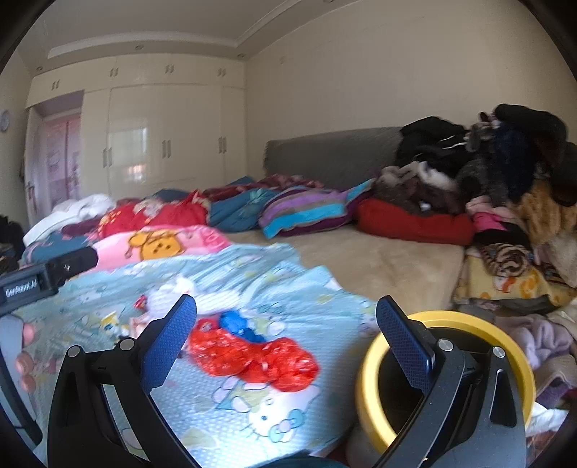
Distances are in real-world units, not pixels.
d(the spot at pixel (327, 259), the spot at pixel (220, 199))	1.003 m
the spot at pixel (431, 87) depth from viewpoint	1.133 m
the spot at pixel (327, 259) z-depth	0.638 m
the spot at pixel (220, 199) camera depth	1.410 m
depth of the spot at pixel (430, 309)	0.449 m
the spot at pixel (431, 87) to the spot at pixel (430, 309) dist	1.674 m
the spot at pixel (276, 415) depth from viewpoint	0.194 m
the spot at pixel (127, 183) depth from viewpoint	2.158 m
